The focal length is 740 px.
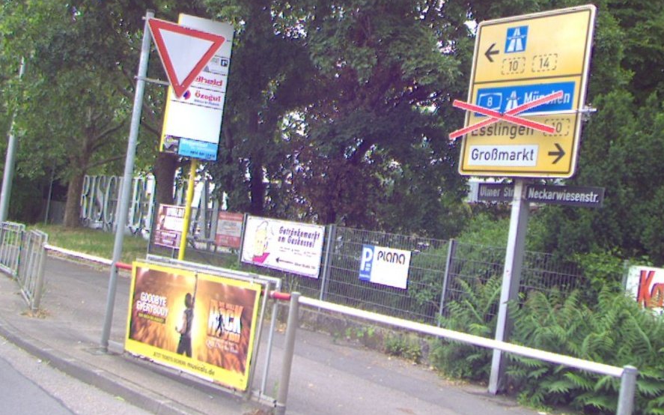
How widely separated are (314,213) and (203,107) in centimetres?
357

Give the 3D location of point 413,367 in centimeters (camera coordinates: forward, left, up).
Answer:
(933, -104, -196)

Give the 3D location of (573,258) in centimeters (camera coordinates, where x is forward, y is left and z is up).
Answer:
(811, -268, -54)

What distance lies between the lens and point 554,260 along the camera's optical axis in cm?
829

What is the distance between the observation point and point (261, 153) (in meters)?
15.4

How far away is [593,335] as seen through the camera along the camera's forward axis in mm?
7509

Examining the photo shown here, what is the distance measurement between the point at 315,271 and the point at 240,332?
5753mm

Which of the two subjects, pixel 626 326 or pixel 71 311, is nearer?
pixel 626 326

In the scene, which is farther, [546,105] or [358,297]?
[358,297]

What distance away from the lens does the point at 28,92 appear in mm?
18273

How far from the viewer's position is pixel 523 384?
27.0 feet

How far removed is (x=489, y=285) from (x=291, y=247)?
4177mm

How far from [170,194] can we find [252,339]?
57.3 ft

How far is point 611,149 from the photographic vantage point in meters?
9.11

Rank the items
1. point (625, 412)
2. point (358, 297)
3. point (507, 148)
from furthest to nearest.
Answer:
point (358, 297) → point (507, 148) → point (625, 412)

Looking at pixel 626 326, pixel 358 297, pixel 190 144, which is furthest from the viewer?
pixel 190 144

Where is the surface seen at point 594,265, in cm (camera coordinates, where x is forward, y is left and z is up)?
(803, -287, -61)

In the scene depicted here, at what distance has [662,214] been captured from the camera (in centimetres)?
767

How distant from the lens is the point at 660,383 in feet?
22.5

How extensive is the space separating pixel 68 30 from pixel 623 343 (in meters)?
14.4

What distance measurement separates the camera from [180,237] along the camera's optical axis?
15.4 m

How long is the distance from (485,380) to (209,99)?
25.8ft

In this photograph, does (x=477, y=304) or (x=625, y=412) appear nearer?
(x=625, y=412)
